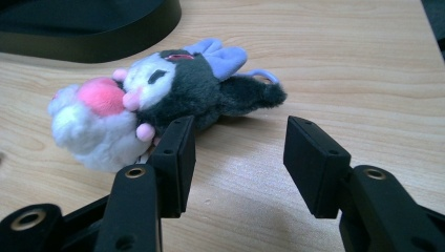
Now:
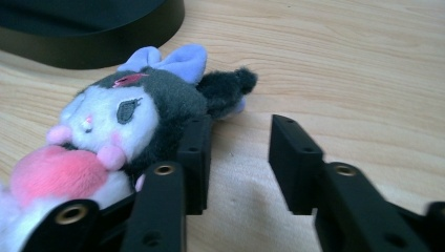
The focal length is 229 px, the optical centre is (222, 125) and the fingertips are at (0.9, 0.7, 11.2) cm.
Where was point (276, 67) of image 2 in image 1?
[258, 39]
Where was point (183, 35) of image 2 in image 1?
[181, 27]
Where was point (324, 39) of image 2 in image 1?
[298, 14]
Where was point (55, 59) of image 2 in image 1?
[84, 56]
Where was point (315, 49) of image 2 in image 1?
[290, 23]
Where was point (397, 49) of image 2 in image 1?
[358, 13]
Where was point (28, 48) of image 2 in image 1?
[64, 51]
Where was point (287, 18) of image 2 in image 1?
[264, 3]
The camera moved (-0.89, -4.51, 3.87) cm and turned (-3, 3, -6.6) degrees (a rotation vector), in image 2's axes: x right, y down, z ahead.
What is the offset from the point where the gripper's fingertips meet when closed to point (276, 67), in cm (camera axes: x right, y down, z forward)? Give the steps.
Match in image 1: (258, 39)
Lens distortion: small
Corrected for the turn = (258, 39) rotated by (3, -3, 6.6) degrees = (257, 30)
Shift in y = 30 - 67 = -37 px
Pixels from centre = 30 - 125 = -95 px
Depth = (focal length * move down - pixels from centre * move ahead) / shift = (229 * (-4.51) - (-95) * 3.87) / (-37) = (-1032.79 - (-367.65)) / (-37) = -665.14 / (-37) = 18.0 cm
Right of the camera = (x - centre x) * depth / focal length = (276 - 222) * 18.0 / 229 = 4.2 cm
Down from the camera = (y - centre y) * depth / focal length = (67 - 125) * 18.0 / 229 = -4.6 cm
From the fingertips = (right, down, depth) - fingertips = (4.2, -4.6, 18.0) - (0.9, 0.7, 11.2) = (3.3, -5.3, 6.8) cm
Between the fingers? no
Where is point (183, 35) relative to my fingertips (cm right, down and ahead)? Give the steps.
Match in image 1: (181, 27)
Lens distortion: small
Corrected for the turn = (181, 27) rotated by (3, -3, 6.6) degrees = (180, 6)
Shift in y = 6 - 35 = -29 px
Pixels from centre = 6 - 125 = -119 px
Depth = (focal length * move down - pixels from centre * move ahead) / shift = (229 * (-4.51) - (-119) * 3.87) / (-29) = (-1032.79 - (-460.53)) / (-29) = -572.26 / (-29) = 19.7 cm
Right of the camera = (x - centre x) * depth / focal length = (183 - 222) * 19.7 / 229 = -3.4 cm
Down from the camera = (y - centre y) * depth / focal length = (35 - 125) * 19.7 / 229 = -7.7 cm
From the fingertips = (right, down, depth) - fingertips = (-3.4, -7.7, 19.7) - (0.9, 0.7, 11.2) = (-4.3, -8.4, 8.5) cm
Between the fingers? no
